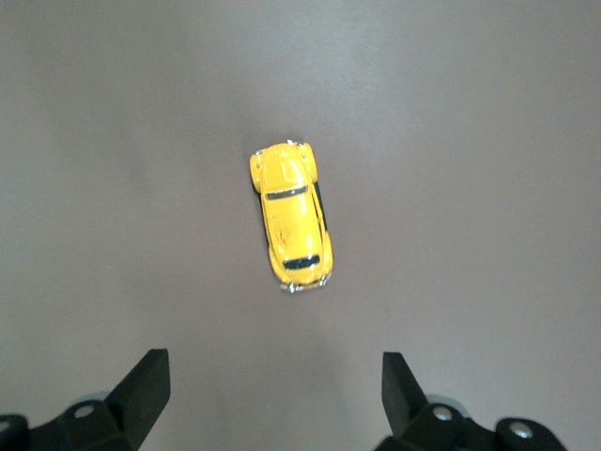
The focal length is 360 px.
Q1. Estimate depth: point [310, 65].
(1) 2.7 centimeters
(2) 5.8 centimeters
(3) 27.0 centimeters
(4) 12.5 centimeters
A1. 3

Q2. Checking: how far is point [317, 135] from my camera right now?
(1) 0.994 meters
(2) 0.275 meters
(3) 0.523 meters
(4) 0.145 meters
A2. 2

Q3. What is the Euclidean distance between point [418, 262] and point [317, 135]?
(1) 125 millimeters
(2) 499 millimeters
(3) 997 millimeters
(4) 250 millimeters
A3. 1

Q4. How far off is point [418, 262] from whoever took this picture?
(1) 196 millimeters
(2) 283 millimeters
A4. 2

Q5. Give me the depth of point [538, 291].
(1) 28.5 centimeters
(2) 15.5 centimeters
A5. 1

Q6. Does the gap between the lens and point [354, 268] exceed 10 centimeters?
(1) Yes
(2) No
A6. 1

